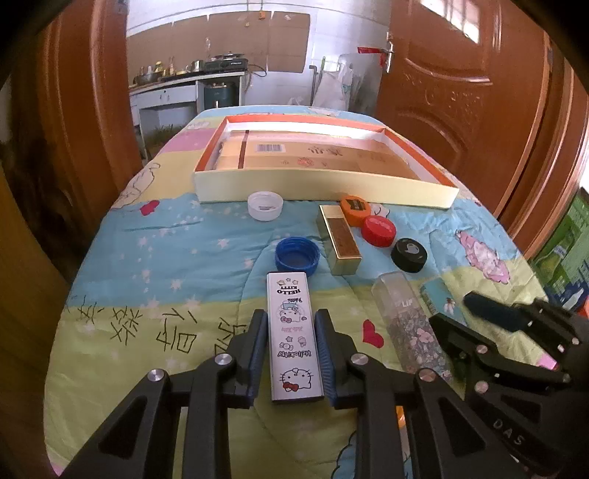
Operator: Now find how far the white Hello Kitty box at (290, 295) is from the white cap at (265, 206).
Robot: I get 9.6 centimetres.
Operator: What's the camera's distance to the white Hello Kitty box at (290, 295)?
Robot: 12.4 centimetres or so.
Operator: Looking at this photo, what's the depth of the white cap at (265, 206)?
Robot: 19.2 centimetres.
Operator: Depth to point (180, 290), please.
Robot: Approximately 13.3 centimetres.
